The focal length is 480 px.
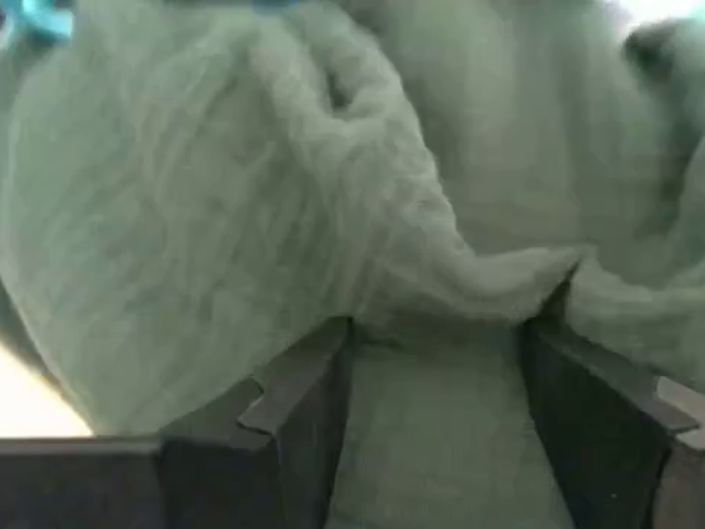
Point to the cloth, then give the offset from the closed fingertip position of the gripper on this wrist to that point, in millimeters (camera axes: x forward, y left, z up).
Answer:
(438, 315), offset (-14, 3, 9)

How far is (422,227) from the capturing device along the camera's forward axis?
88 mm

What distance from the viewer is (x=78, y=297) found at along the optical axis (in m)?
0.111

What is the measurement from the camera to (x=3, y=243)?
0.123 metres

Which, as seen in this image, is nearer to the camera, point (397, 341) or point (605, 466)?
point (605, 466)

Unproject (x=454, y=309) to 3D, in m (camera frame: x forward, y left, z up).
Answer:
(0.092, -0.020, -0.009)

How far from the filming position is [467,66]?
10.5 cm

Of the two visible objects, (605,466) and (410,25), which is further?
(410,25)

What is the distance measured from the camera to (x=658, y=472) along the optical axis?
2.31 inches

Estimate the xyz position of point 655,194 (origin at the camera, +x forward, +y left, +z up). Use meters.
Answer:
(0.098, -0.066, 0.015)

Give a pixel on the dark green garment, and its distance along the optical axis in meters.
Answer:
(409, 177), 0.088 meters

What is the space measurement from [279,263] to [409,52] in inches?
2.17

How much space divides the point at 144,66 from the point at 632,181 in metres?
0.110

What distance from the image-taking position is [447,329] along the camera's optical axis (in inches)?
3.80

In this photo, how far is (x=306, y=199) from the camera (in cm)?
9.7

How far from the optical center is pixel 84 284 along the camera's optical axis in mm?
111

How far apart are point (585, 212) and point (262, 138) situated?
0.071 m

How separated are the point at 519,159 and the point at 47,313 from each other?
11.2 cm
